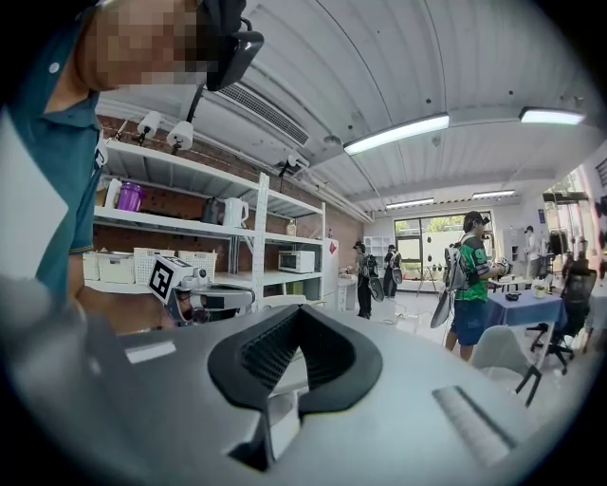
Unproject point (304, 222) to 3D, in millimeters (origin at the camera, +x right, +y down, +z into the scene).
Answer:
(51, -302, 2731)

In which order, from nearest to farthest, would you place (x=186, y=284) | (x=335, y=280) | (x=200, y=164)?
(x=186, y=284), (x=200, y=164), (x=335, y=280)

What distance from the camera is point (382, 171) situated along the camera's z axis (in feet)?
8.148

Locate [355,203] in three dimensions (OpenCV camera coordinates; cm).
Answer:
(150.2, -98.6, 387.2)

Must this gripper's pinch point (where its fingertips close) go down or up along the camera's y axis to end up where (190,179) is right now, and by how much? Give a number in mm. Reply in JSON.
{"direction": "up", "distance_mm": 566}

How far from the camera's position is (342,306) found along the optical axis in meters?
2.511

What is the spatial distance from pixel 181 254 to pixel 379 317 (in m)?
3.247

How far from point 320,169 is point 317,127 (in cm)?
103.3

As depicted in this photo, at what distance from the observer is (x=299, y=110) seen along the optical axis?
137.4cm

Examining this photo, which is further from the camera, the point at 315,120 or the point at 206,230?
the point at 315,120

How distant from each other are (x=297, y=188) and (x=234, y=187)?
154.9 cm

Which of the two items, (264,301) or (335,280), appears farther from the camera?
(335,280)

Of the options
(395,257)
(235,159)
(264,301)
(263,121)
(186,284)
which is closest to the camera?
(186,284)

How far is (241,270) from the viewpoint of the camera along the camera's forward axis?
1707 mm

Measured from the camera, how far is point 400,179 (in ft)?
8.717

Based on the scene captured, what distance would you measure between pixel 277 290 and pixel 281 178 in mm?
1798

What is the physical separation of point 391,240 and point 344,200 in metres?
2.554

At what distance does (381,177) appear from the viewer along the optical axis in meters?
2.691

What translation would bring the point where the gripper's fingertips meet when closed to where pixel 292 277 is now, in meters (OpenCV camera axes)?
(-0.094, 0.360, 1.366)

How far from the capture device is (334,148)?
1.941 m

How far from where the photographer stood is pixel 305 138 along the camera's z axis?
1559 millimetres

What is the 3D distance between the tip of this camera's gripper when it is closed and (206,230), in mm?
1016

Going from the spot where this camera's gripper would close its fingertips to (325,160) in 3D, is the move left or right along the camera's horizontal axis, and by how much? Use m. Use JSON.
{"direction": "right", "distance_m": 0.371}

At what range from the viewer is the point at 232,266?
5.152ft

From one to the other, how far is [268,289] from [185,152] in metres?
2.020

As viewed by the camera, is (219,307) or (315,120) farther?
(315,120)

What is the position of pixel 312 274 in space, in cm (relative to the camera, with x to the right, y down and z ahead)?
(12.6, 44.7, 172.1)
